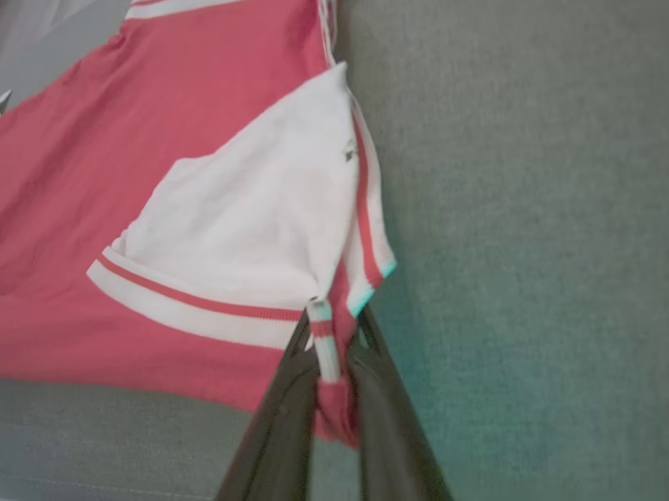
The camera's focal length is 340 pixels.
Can you tell if the spot at column 295, row 25 is more than 10 centimetres away from the camera?
A. No
B. Yes

B. Yes

What distance is the spot at column 288, row 116 from the camera at?
A. 8.7 centimetres
B. 16.5 centimetres

B. 16.5 centimetres

If you measured from the camera, how much farther would the spot at column 31, row 293 be than the spot at column 75, row 348?
A. 7.3 centimetres
B. 3.4 centimetres

B. 3.4 centimetres

What distance is the spot at column 44, row 61 from the camera at?
A. 63.7 centimetres
B. 34.8 centimetres

B. 34.8 centimetres

Measure how far the spot at column 288, row 116 and the spot at column 44, row 61 are from each other.
A. 8.4 centimetres
B. 35.2 centimetres
C. 17.2 centimetres
D. 72.2 centimetres

B. 35.2 centimetres

